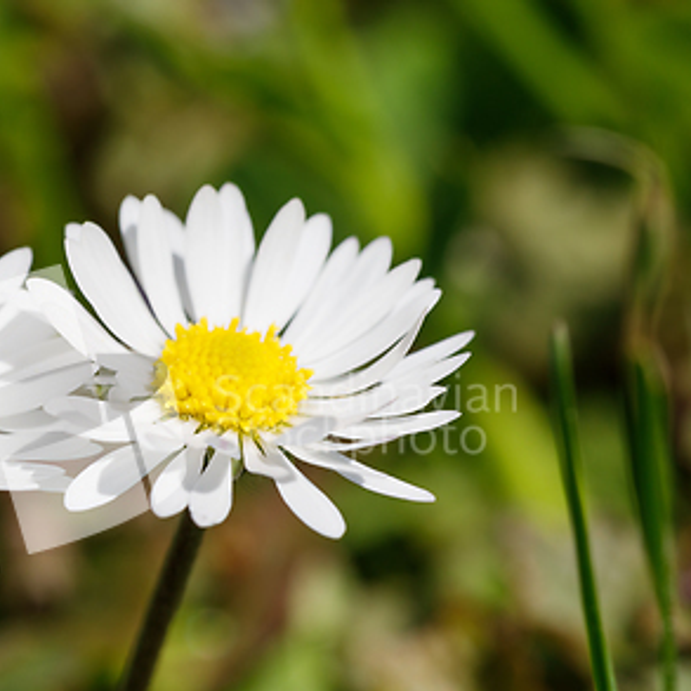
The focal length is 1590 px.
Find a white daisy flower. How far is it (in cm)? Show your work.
Location: (241, 354)
Endpoints: (48, 317), (453, 369)
Apparent size = √((453 − 48)² + (369 − 317)²) = 408 px
Physical size ≈ 2.2 cm
Depth = focal length × physical size / apparent size = 1590 × 2.2 / 408 = 8.6 cm
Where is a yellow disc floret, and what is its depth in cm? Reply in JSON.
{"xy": [229, 378], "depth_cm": 8.4}
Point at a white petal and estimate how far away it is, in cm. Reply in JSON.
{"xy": [364, 475], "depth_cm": 7.8}
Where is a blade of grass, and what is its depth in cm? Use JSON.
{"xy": [583, 557], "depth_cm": 8.8}
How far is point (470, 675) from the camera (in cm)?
11.4
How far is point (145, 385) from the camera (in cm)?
8.6
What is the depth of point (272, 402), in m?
0.086
